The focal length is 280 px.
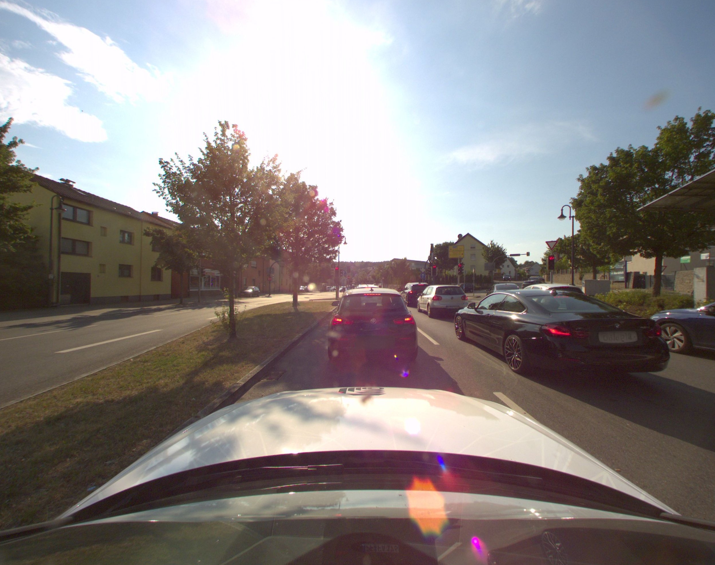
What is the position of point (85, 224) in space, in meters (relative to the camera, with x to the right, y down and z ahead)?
(-18.95, -4.02, 19.29)

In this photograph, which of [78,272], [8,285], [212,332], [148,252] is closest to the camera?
[212,332]

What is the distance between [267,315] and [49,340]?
694 cm

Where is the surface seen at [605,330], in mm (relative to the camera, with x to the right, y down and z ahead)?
(3442, 661, 3853)

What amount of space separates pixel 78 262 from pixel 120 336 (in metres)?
15.7

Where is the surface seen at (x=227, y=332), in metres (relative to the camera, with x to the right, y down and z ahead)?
(-3.79, 1.45, 8.04)

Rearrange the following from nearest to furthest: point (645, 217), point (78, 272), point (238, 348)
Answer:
point (238, 348), point (645, 217), point (78, 272)

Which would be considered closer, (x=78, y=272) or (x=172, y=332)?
(x=172, y=332)

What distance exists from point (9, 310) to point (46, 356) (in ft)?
50.6

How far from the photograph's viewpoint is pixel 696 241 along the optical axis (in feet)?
37.8

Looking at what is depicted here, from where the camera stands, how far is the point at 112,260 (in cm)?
2145

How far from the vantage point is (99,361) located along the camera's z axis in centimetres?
574

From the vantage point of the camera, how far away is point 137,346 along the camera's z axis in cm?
700

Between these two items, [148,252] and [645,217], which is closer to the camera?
[645,217]

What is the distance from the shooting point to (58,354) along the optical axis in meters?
6.38

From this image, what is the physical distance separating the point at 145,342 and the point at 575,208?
66.9 feet

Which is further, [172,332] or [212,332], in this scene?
[172,332]

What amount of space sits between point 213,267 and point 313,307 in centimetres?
2439

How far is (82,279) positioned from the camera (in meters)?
19.4

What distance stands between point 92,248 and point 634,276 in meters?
56.2

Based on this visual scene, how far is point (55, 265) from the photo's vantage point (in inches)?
686

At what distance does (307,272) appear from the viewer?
76.3 metres

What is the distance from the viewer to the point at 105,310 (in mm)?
17676
